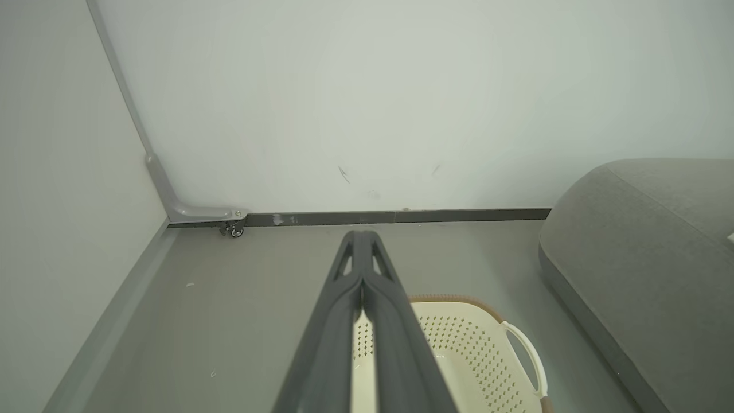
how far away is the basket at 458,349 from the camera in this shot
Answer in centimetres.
56.6cm
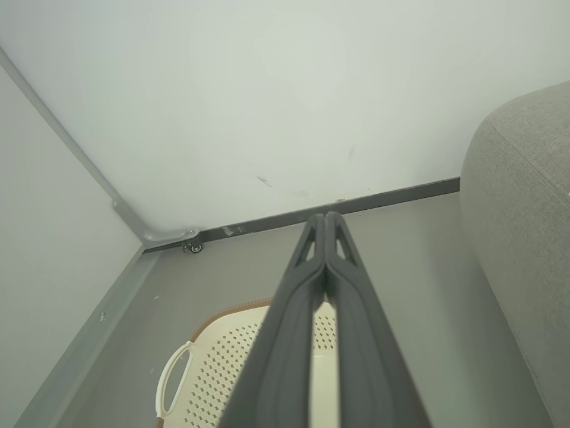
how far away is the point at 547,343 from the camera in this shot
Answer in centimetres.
28.1cm
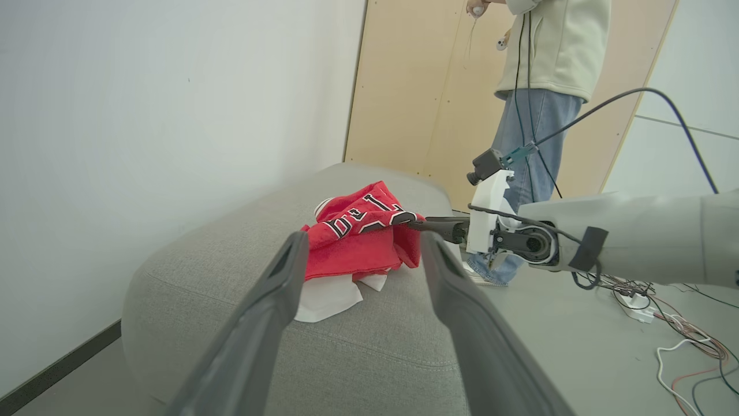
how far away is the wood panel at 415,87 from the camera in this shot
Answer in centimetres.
210.3cm
